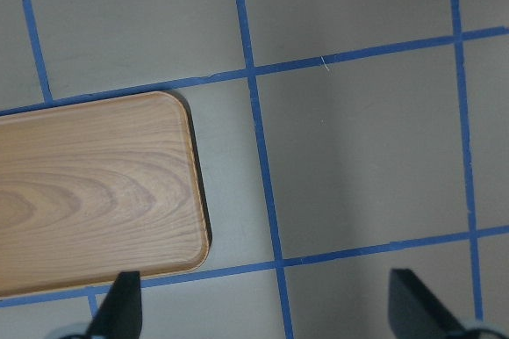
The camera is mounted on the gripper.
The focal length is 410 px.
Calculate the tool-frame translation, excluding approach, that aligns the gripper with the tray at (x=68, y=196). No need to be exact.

left: 210 mm, down: 54 mm

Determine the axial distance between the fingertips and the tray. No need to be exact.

331 mm

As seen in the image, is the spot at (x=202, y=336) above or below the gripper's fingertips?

below

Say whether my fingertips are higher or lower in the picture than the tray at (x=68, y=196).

lower

